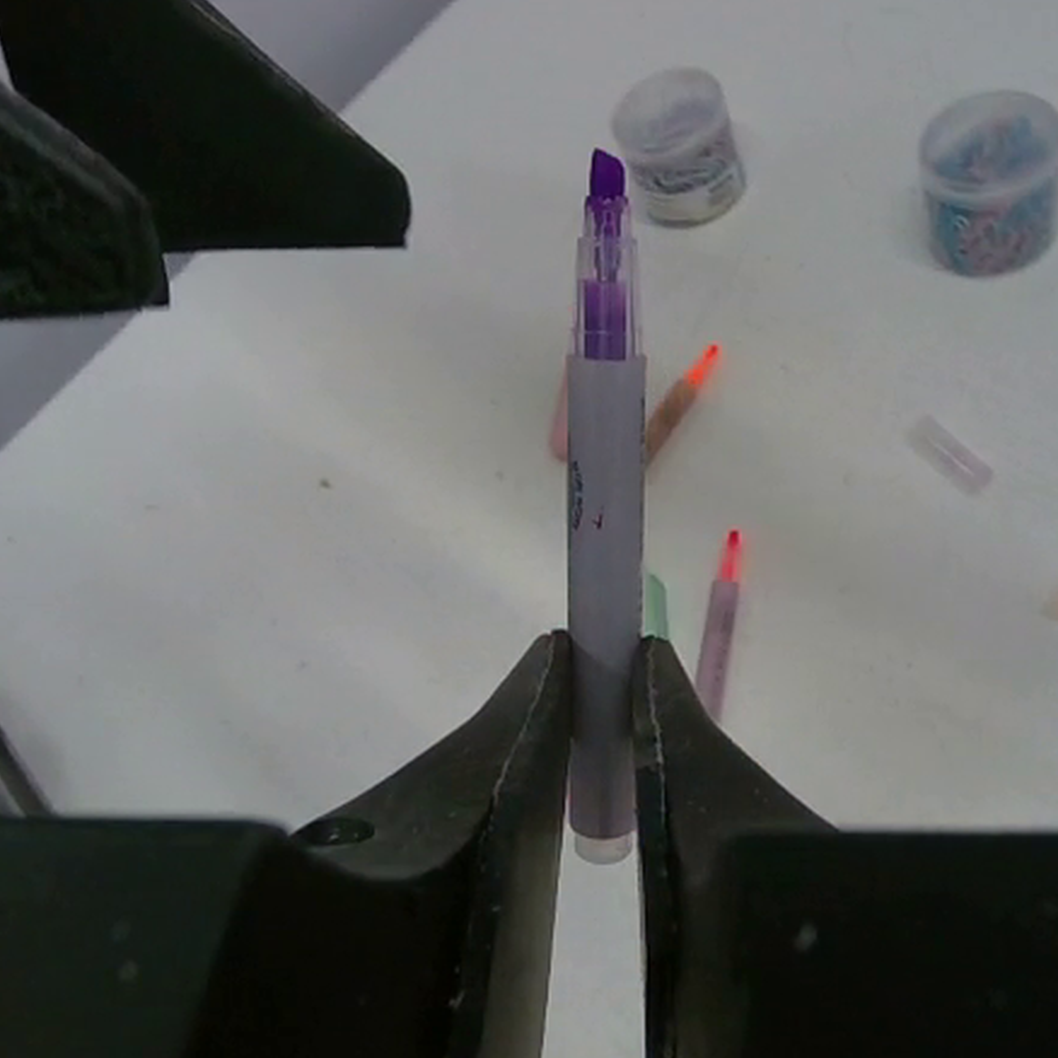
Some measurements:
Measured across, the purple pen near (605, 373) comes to 10 mm.
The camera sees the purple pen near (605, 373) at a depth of 125 mm.
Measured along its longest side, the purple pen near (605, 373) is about 107 mm.
